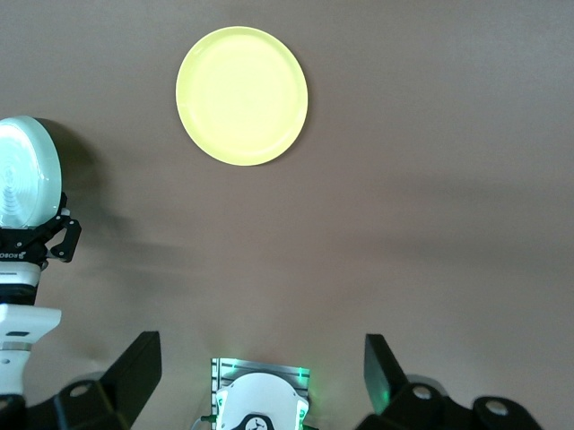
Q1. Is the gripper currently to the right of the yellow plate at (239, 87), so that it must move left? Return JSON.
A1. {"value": true}

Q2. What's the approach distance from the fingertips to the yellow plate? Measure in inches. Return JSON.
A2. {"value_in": 13.8}

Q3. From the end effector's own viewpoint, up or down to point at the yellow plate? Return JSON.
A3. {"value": "up"}

